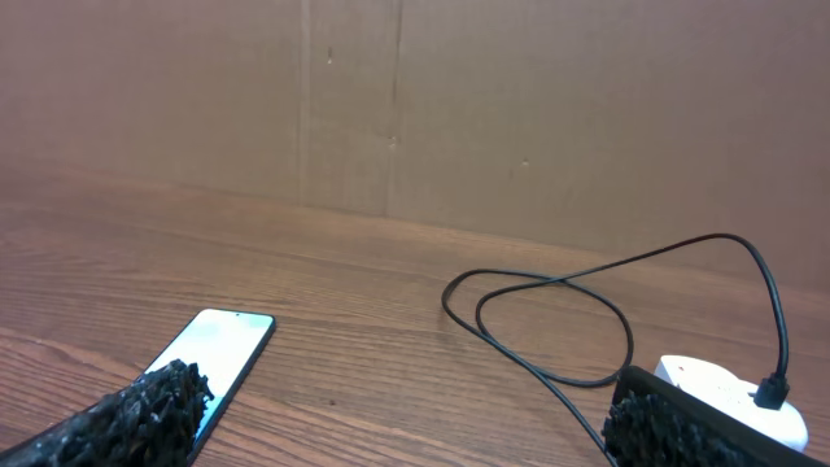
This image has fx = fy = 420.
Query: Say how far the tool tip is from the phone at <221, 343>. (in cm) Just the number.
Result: 31.9
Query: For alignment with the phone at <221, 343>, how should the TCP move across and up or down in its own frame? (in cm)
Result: 16.6 left, then 16.7 down
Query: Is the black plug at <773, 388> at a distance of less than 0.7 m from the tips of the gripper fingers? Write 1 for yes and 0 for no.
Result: 1
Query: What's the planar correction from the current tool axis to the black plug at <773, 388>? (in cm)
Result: 23.1 right, then 13.1 down
